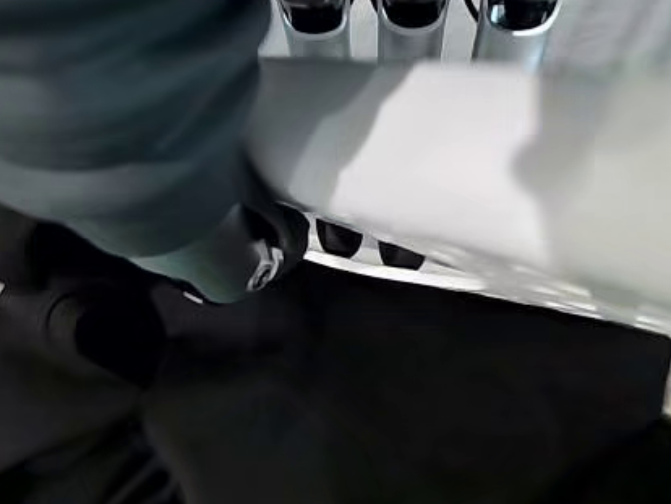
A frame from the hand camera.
How far is the spot at 98,501 from me, looking through this camera, in cm?
16.4
Camera distance of the spot at 522,261, in cm?
7.2
Depth to the spot at 584,456, please. [cm]
16.4
Which is closer to where the photo was taken from, the spot at 55,396 or the spot at 29,179?
spot at 29,179
Tell me how far into the scene the spot at 352,67 sits, measured from the camera. [cm]
8.1
depth from camera for the spot at 670,441
[cm]
16.3
how far between the spot at 522,261 and the spot at 29,179
[cm]
6.5
